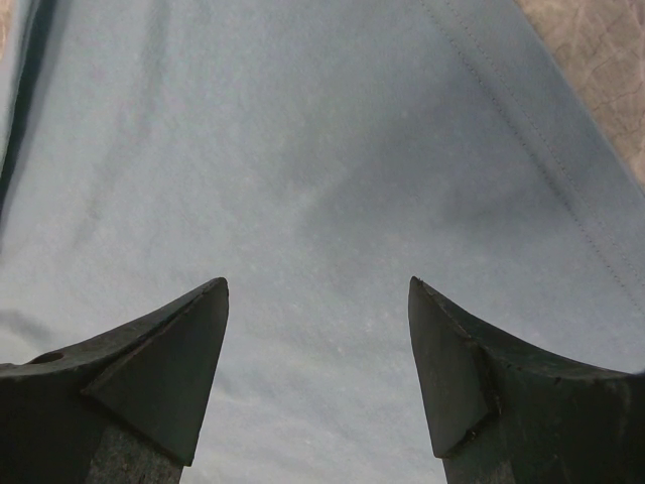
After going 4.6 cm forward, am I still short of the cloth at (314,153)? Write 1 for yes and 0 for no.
1

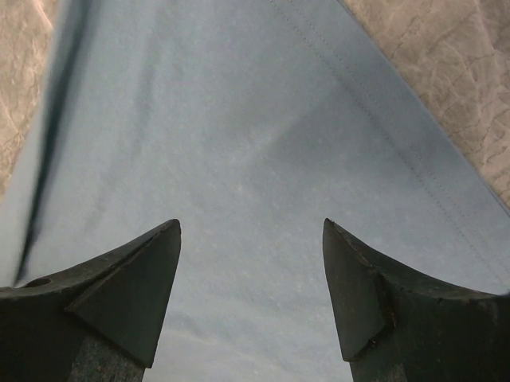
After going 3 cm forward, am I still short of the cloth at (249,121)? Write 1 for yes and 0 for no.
1

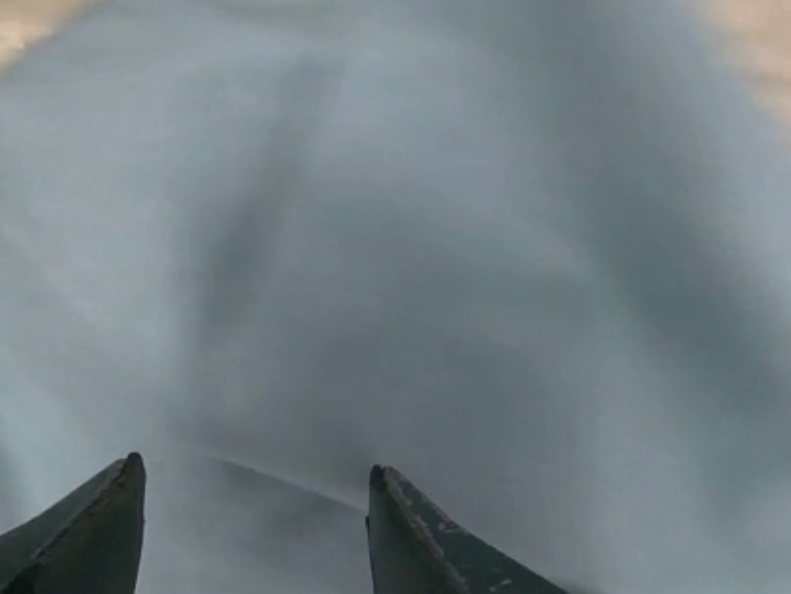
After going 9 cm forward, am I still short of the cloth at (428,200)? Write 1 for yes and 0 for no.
0

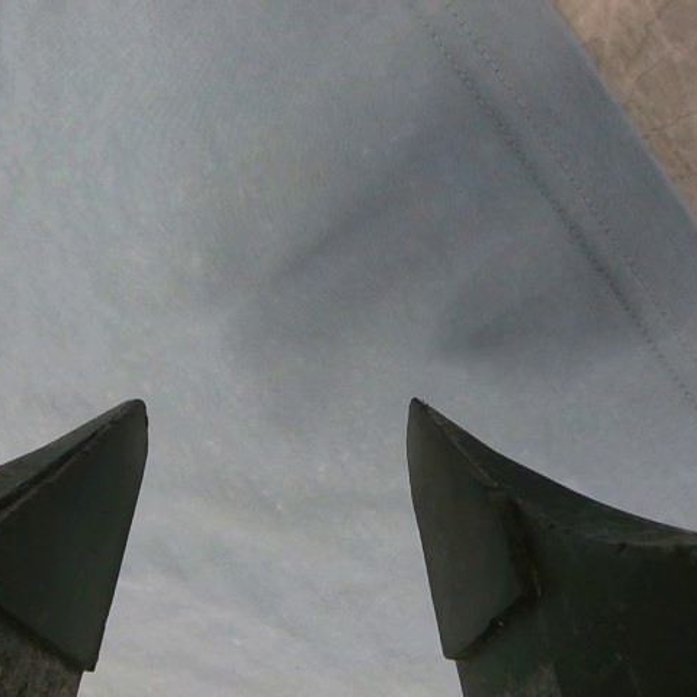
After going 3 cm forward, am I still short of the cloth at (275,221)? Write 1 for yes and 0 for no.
1

